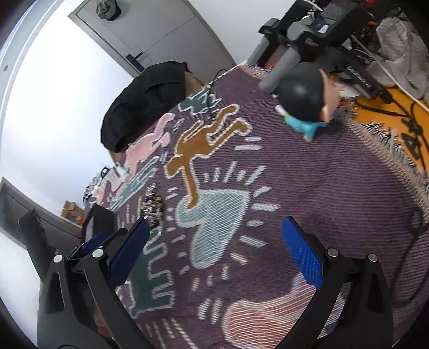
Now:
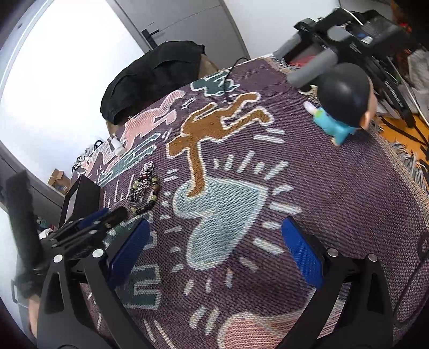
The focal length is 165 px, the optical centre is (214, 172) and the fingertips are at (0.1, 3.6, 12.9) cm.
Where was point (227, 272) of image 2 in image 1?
[223, 267]
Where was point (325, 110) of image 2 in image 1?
[289, 113]
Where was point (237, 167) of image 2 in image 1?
[224, 178]
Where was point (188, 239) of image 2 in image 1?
[191, 244]
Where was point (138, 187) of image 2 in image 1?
[146, 207]
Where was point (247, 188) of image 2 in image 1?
[232, 195]
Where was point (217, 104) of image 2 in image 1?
[203, 121]
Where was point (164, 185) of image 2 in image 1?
[166, 203]
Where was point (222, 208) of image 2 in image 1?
[214, 215]
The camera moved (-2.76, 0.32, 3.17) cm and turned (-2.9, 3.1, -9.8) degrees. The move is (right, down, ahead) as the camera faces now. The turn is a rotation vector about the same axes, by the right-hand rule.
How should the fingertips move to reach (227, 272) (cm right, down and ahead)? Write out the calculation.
In image 1: (223, 267)
Lens distortion: too large to triangulate
Depth by eye ~ 13.0 cm
Right of the camera ~ 1.1 cm
Down from the camera ~ 9.1 cm
Offset = (right, down, depth) - fingertips = (1.1, 9.1, 13.0) - (0.1, 3.6, 12.9) = (1.0, 5.5, 0.1) cm
Would closing now pinch that exact spot? no
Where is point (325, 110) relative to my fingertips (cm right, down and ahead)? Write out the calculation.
In image 1: (289, 113)
Lens distortion: too large to triangulate
Depth by eye ~ 12.8 cm
Right of the camera ~ 11.0 cm
Down from the camera ~ -6.1 cm
Offset = (right, down, depth) - fingertips = (11.0, -6.1, 12.8) - (0.1, 3.6, 12.9) = (10.9, -9.7, -0.1) cm
Would closing now pinch that exact spot? no
